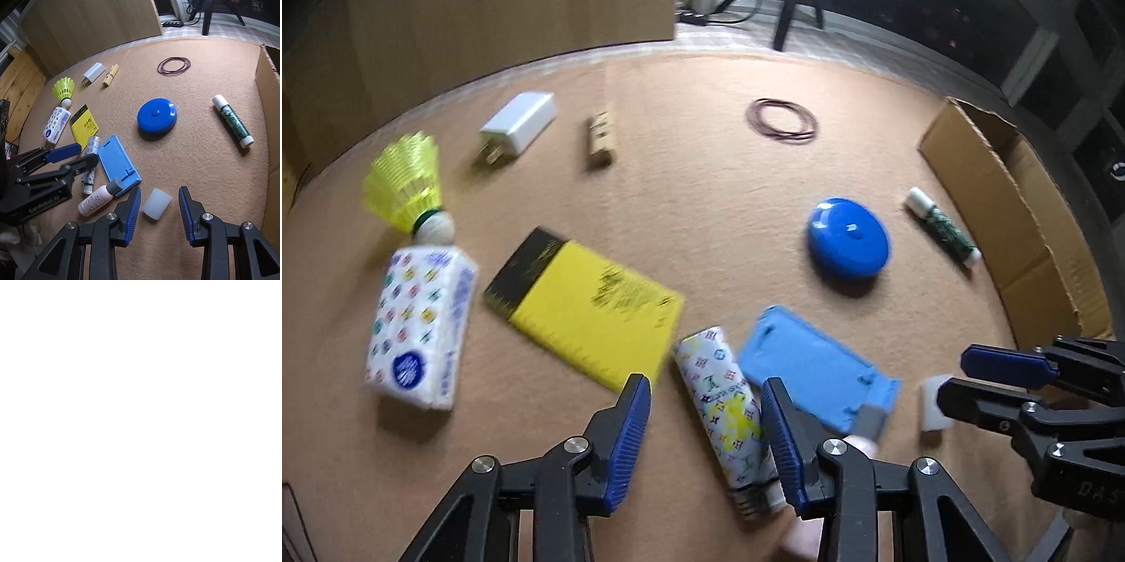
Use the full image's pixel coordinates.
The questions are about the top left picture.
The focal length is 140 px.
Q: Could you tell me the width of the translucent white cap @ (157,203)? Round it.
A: 2 cm
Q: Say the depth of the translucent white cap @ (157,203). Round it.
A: 14 cm
